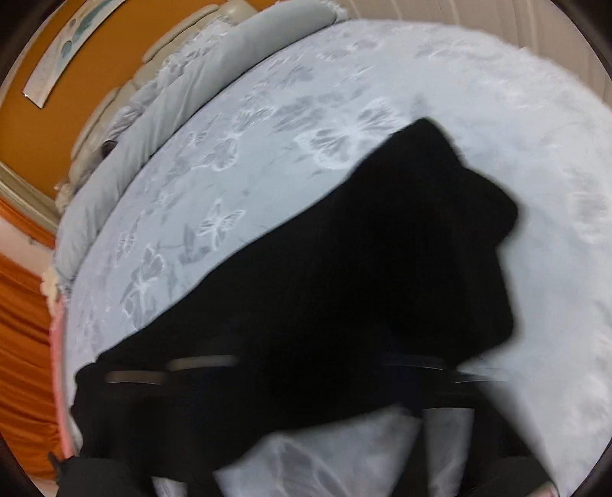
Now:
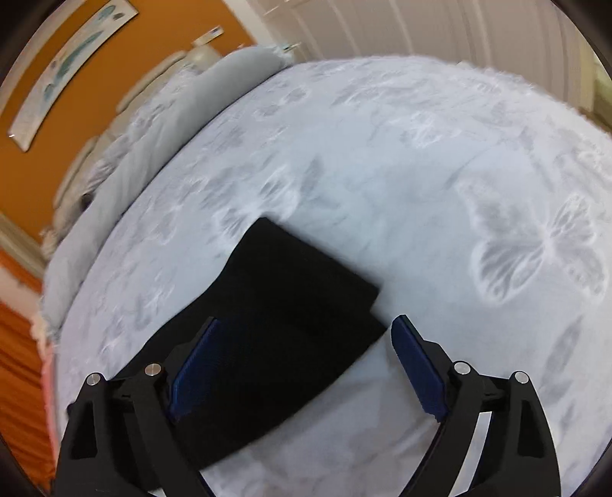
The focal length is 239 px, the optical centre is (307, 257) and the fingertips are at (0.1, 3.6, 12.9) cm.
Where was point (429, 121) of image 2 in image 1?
[514, 90]
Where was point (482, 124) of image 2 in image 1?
[557, 104]
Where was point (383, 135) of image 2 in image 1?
[479, 91]
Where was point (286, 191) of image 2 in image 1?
[394, 118]
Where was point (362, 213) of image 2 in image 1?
[481, 148]
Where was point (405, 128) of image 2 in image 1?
[496, 90]
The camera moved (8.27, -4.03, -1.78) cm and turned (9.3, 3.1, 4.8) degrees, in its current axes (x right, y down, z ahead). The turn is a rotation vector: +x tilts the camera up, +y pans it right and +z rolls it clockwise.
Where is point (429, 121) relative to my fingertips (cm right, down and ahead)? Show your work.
In image 1: (514, 90)
Lens distortion: too large to triangulate
Estimated depth ≈ 18.9 cm
Right of the camera ≈ 12.3 cm
Down from the camera ≈ -13.8 cm
Offset = (right, down, depth) - fingertips = (12.3, -13.8, 18.9) - (0.1, 3.6, 12.9) = (12.2, -17.4, 6.0) cm
Is that point where the fingertips would close? no
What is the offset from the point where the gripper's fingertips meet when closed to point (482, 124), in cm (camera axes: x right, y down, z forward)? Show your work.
In image 1: (557, 104)
Lens distortion: too large to triangulate
Estimated depth ≈ 15.7 cm
Right of the camera ≈ 17.1 cm
Down from the camera ≈ -13.1 cm
Offset = (right, down, depth) - fingertips = (17.1, -13.1, 15.7) - (0.1, 3.6, 12.9) = (17.0, -16.7, 2.8) cm
Is that point where the fingertips would close? no
